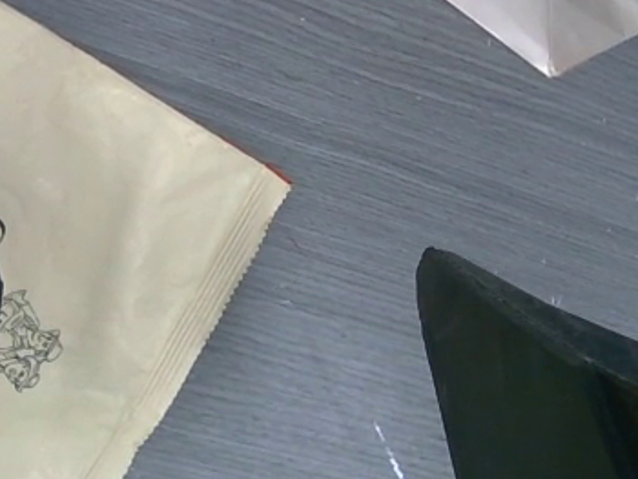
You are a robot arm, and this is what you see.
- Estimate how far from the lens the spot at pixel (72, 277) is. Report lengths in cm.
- 23.8 centimetres
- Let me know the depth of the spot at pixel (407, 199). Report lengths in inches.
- 11.7 inches
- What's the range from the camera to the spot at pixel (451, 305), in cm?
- 13.4 centimetres
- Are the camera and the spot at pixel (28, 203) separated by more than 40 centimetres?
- no
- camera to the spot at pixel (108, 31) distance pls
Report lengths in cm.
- 25.7 centimetres
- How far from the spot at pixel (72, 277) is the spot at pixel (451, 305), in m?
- 0.150 metres
